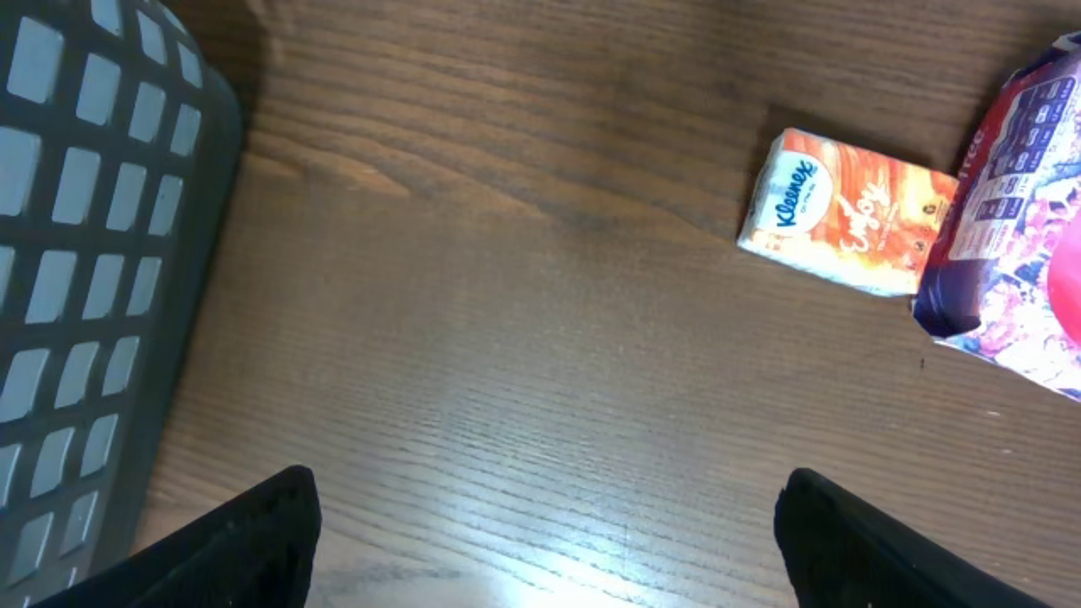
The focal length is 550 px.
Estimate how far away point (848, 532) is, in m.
0.075
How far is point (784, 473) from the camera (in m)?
0.261
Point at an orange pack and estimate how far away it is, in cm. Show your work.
Location: (850, 208)
Edges: (757, 186), (933, 241)
Span in pixels = √((933 − 757)² + (241 − 186)²) = 184 px
Actual span ≈ 7.5 cm
Distance = focal length × actual span ÷ span in pixels = 550 × 7.5 ÷ 184 = 22.4 cm
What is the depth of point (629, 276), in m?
0.269
